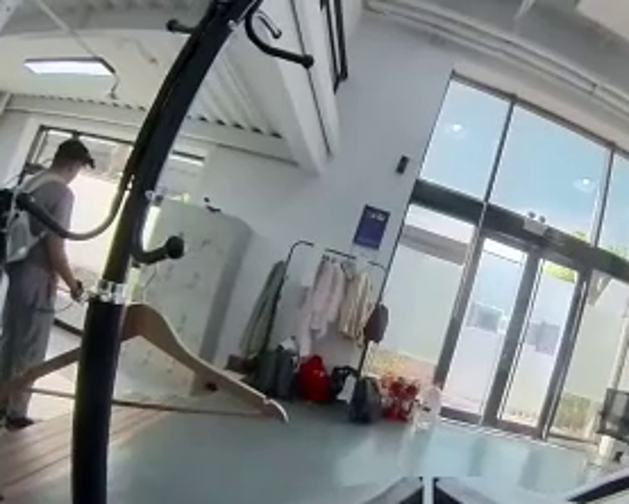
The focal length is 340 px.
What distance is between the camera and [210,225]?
12.089ft

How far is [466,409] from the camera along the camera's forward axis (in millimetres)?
3393

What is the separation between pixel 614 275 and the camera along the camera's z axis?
3359 millimetres

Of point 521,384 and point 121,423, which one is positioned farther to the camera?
point 521,384

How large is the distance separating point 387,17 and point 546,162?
2.818m

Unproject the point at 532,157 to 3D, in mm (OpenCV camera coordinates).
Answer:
(2688, -1321, 3781)

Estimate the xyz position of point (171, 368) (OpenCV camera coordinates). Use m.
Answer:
(-1.484, 1.120, 3.415)

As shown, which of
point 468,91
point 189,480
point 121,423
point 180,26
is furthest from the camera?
point 468,91

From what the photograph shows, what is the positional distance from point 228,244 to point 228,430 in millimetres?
1890

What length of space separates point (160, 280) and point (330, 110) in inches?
93.39

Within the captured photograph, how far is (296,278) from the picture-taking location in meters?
3.537

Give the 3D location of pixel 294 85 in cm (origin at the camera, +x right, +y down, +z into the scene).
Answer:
(-20.0, -127.4, 263.8)

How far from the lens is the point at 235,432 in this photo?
2.235 meters

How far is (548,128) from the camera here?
382.6 cm

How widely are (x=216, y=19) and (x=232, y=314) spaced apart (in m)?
3.554

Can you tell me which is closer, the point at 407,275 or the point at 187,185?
the point at 407,275

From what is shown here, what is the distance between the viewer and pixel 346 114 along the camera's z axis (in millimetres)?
3964

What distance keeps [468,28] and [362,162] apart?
87.26 inches

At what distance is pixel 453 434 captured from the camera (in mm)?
2912

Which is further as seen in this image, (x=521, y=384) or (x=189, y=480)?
(x=521, y=384)

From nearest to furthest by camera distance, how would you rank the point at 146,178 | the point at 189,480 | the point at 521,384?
the point at 146,178, the point at 189,480, the point at 521,384

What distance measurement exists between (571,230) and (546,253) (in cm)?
50.5

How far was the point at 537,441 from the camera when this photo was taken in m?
3.024
